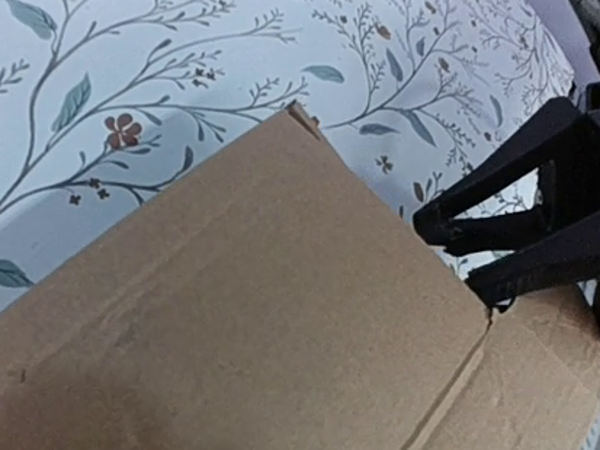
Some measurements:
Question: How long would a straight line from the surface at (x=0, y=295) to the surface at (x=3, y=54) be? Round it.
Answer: Straight line: 9 cm.

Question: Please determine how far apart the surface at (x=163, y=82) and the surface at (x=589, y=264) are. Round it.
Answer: My estimate is 17 cm.

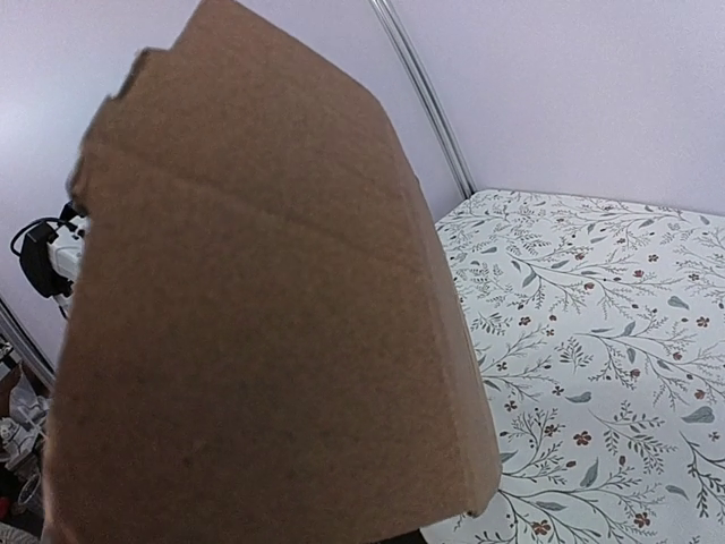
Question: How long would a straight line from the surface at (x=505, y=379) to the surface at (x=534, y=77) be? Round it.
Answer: Straight line: 52 cm.

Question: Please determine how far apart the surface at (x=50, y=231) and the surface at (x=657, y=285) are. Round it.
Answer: My estimate is 71 cm.

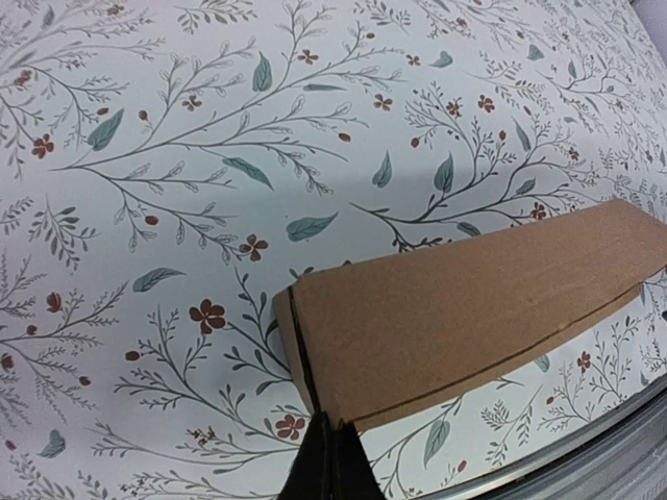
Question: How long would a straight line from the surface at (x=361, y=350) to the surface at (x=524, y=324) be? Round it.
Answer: Straight line: 6 cm.

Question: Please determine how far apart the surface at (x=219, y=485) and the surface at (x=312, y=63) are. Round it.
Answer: My estimate is 28 cm.

